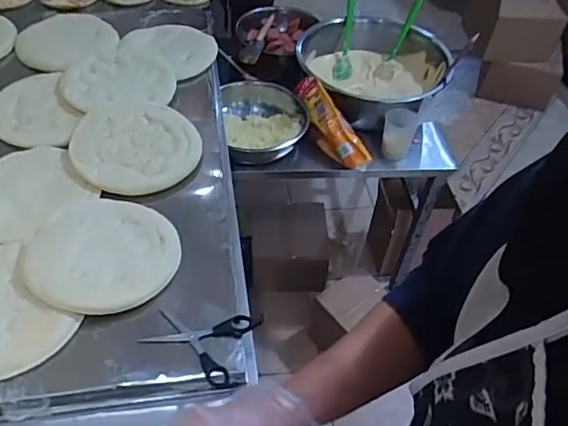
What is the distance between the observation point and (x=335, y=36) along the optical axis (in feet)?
4.729

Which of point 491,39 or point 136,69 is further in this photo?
point 491,39

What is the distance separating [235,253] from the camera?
2.447 ft

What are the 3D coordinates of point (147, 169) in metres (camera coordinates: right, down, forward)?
(-0.218, -0.069, 0.829)

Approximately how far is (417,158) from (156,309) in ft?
2.711

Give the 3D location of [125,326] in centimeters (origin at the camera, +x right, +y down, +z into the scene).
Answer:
(-19.8, 14.1, 64.6)

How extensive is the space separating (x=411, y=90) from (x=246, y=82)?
1.576 feet

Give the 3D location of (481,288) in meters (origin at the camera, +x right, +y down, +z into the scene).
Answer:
(0.131, 0.050, 0.343)

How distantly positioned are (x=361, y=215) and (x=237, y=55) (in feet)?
2.526

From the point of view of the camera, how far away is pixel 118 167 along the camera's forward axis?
832 millimetres

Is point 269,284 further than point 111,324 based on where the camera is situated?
Yes

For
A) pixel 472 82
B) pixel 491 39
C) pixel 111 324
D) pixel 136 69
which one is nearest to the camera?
pixel 111 324

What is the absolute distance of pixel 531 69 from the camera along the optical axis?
2413 millimetres

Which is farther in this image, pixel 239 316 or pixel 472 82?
pixel 472 82

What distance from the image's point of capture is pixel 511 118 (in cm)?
242.4

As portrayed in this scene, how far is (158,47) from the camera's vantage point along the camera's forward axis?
1072 mm

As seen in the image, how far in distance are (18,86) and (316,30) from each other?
0.789 metres

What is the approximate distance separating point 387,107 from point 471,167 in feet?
3.533

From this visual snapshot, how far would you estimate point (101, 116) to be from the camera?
876 mm

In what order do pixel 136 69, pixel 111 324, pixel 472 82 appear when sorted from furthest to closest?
pixel 472 82 > pixel 136 69 > pixel 111 324

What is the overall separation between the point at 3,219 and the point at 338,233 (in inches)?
49.30

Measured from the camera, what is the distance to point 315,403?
1.339ft

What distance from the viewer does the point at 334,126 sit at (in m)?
1.205
